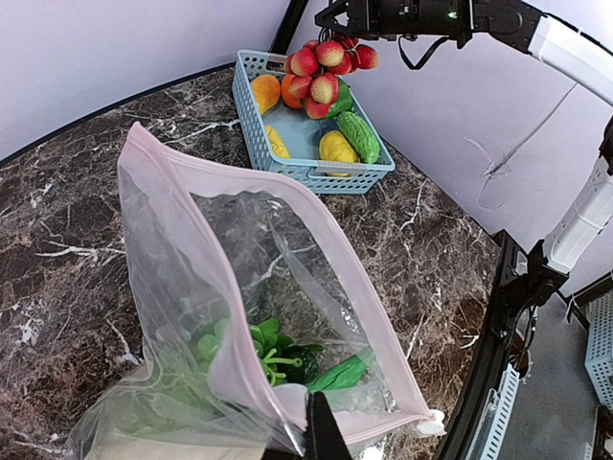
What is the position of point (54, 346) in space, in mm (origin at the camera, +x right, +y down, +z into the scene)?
(-253, 119, 261)

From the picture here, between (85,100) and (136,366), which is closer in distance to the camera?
(136,366)

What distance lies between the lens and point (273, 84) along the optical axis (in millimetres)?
557

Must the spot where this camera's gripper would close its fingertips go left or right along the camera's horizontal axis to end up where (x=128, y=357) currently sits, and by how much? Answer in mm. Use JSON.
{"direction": "left", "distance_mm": 176}

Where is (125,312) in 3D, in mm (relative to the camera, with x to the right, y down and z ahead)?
(-185, 88, 314)

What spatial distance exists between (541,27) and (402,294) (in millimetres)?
403

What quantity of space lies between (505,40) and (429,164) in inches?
18.31

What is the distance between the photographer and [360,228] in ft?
1.66

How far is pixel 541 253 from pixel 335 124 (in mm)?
449

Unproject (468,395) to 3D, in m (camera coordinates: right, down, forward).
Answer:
(0.256, 0.245, 0.405)

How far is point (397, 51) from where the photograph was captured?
622 mm

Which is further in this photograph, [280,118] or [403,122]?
[403,122]

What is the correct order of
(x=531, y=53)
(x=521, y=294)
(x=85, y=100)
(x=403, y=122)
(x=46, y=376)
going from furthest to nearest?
(x=403, y=122)
(x=521, y=294)
(x=85, y=100)
(x=531, y=53)
(x=46, y=376)

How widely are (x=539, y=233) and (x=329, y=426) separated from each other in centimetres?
80.2

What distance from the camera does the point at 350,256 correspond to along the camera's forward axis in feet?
0.53

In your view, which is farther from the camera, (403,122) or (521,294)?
(403,122)

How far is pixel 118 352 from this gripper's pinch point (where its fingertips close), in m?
0.28

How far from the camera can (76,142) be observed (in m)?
0.40

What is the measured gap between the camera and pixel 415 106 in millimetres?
674

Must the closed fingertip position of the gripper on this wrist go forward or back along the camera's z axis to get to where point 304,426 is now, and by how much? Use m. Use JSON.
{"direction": "back", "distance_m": 0.020}

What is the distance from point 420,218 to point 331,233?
0.47 meters

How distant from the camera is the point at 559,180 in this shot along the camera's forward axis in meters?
0.55

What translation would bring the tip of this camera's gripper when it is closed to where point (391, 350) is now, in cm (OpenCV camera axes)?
(4.5, 0.7, 6.3)

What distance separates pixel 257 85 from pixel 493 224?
0.62 metres

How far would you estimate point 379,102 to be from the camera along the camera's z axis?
71.6 cm

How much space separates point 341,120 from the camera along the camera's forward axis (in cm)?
53.4

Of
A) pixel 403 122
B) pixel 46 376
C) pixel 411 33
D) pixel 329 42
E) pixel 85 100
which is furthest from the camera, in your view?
pixel 403 122
